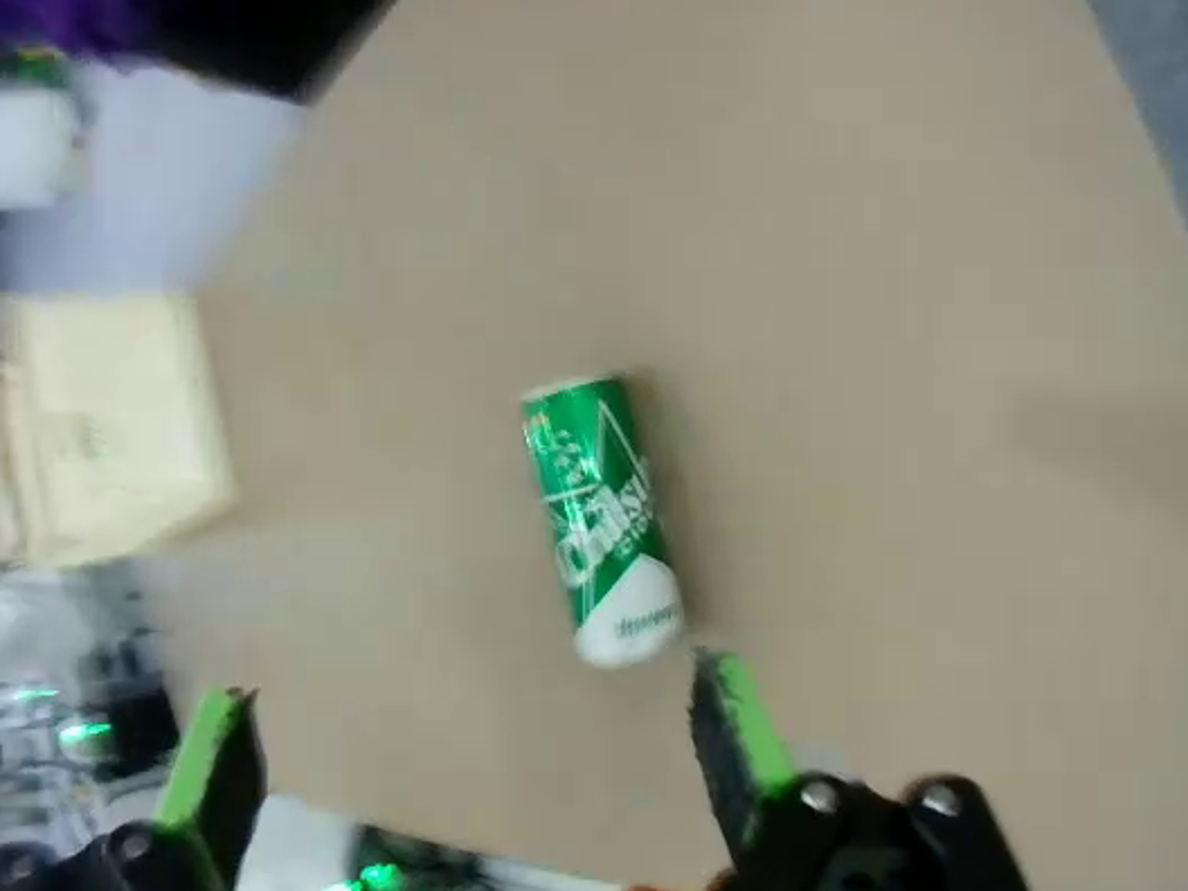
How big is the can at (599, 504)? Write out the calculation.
Physical size ≈ 13.7 cm
Opposite edges: (569, 381), (637, 660)
Apparent size = √((637 − 569)² + (660 − 381)²) = 287 px
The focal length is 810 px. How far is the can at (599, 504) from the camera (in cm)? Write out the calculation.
Depth = focal length × physical size ÷ apparent size = 810 × 13.7 ÷ 287 = 38.7 cm
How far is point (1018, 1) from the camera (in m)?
0.222
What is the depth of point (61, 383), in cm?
72.5
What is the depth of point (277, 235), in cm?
65.8
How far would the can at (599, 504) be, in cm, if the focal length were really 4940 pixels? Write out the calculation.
Depth = focal length × physical size ÷ apparent size = 4940 × 13.7 ÷ 287 = 235.8 cm
